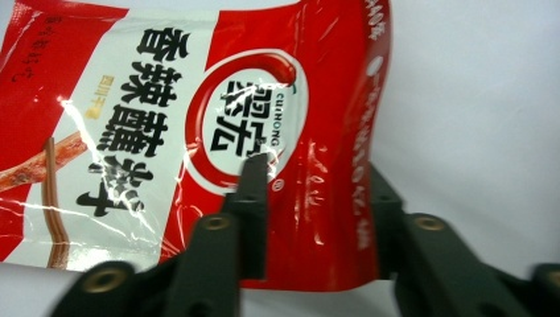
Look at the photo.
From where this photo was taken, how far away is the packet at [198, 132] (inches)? 5.4 in
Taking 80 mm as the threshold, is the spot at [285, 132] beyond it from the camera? Yes
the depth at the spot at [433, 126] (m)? 0.139 m
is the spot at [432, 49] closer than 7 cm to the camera No
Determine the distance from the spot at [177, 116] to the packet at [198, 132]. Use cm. 1.5 cm
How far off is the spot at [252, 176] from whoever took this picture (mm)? 90 mm
